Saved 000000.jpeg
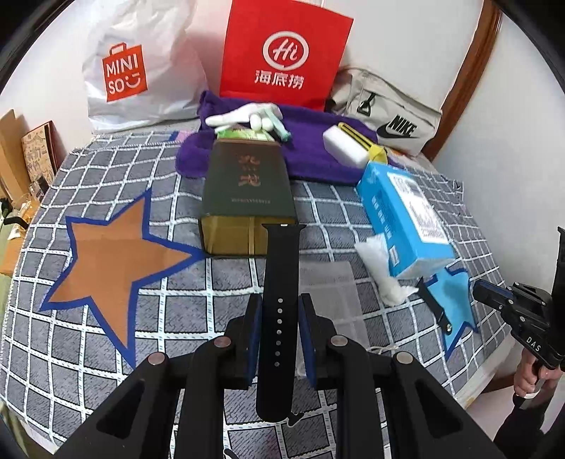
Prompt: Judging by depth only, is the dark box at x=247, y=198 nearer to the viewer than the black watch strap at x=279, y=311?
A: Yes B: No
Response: B: No

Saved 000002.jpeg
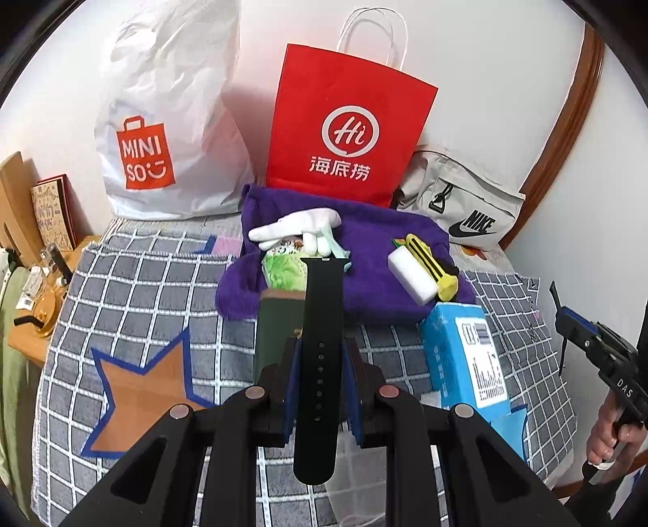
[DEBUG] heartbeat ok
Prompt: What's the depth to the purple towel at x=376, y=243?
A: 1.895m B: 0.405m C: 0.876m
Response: B: 0.405m

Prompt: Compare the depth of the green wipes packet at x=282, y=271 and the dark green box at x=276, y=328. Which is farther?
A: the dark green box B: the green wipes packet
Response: B: the green wipes packet

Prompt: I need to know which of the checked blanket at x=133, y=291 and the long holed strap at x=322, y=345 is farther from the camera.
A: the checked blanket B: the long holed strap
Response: A: the checked blanket

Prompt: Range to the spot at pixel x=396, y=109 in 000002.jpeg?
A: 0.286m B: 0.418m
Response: A: 0.286m

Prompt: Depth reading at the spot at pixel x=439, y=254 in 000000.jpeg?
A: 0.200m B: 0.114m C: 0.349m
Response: A: 0.200m

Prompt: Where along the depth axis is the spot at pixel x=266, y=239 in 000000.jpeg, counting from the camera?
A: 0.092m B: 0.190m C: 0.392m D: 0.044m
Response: B: 0.190m

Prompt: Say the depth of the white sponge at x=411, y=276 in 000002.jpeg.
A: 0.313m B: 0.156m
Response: A: 0.313m

